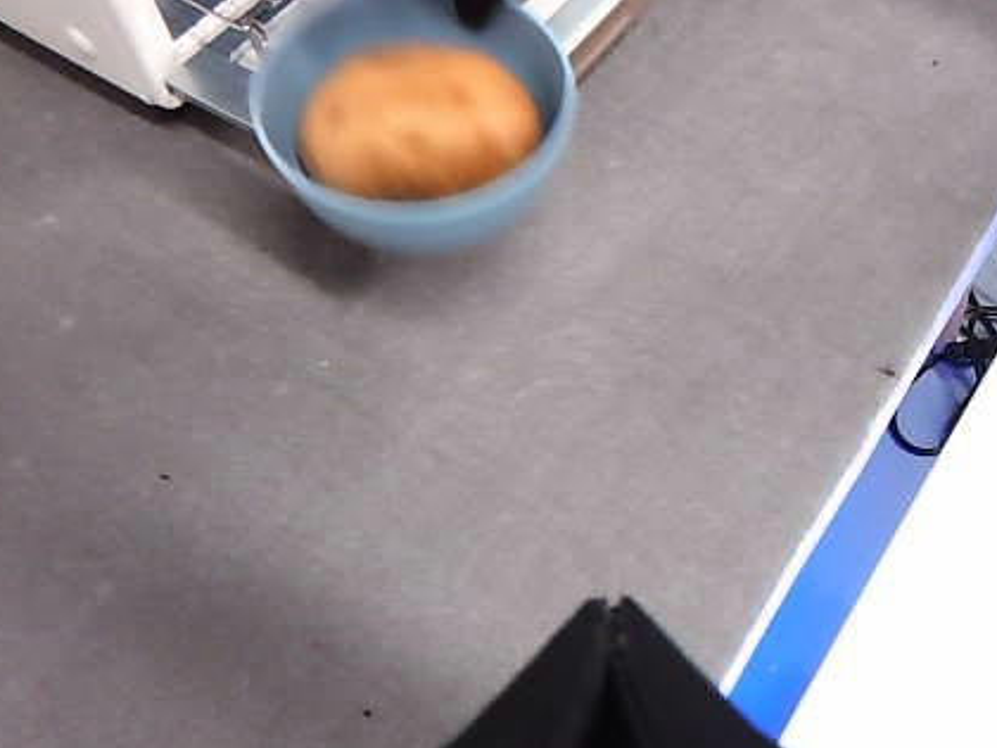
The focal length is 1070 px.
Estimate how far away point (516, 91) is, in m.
0.46
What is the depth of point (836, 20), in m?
0.61
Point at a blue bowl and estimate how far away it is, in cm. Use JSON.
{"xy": [397, 10], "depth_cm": 47.7}
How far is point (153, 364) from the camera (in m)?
0.51
